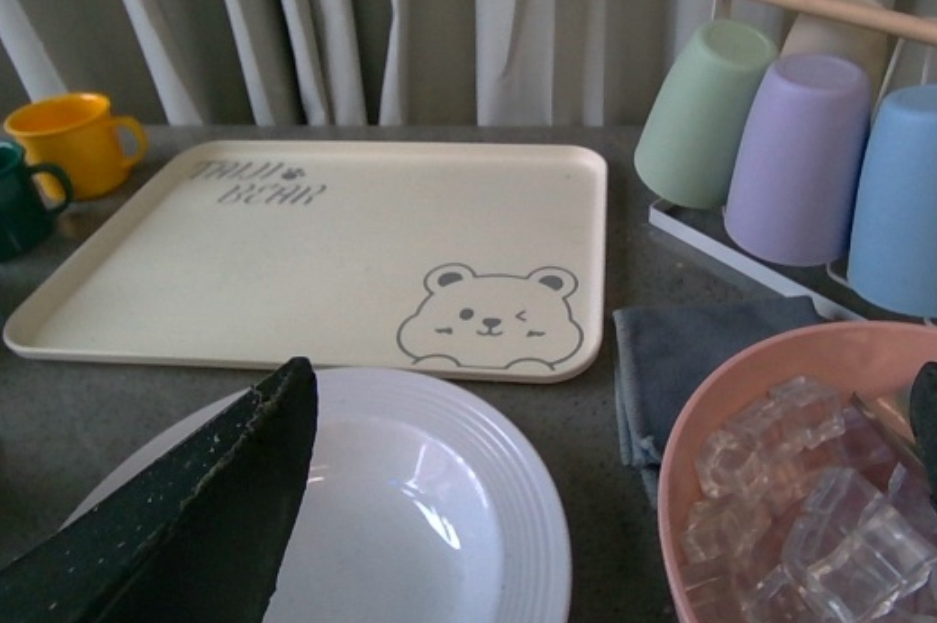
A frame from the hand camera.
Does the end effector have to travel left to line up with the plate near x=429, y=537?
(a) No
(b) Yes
b
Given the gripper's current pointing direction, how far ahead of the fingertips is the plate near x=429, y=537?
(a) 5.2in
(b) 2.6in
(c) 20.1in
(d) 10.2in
a
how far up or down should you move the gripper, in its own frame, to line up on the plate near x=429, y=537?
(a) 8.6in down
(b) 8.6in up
a
